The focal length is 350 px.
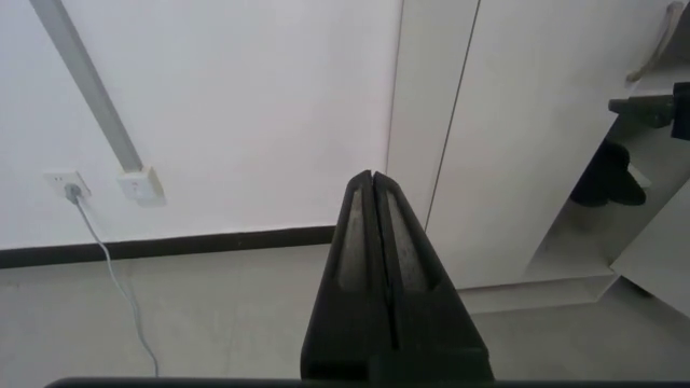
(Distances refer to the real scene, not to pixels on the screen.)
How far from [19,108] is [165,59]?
28.1cm

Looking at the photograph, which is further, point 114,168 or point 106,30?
point 114,168

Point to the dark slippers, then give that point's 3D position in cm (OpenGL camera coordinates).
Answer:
[609,177], at (50.1, 3.4, -65.1)

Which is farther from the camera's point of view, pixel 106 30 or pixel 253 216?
pixel 253 216

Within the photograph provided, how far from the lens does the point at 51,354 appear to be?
0.741 metres

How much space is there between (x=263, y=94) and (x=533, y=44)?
1.475ft

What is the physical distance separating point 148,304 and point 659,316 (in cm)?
122.3

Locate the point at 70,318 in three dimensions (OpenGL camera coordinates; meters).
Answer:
(-0.621, -0.281, -0.789)

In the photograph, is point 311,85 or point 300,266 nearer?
point 311,85

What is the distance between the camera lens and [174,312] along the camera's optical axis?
2.636 ft

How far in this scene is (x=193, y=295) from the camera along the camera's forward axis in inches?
32.58

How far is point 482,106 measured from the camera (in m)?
0.416

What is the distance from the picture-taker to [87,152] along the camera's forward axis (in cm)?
68.4

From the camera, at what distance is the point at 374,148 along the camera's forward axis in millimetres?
752

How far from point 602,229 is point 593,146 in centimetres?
39.1

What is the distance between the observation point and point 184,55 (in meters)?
0.592

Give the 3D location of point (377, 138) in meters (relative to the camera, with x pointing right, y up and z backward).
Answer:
(0.072, 0.120, -0.734)

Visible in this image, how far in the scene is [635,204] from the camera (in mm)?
627
